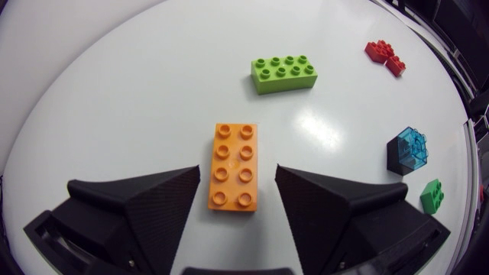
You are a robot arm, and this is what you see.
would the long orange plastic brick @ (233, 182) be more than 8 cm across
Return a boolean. false
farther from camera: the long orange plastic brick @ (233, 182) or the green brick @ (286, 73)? the green brick
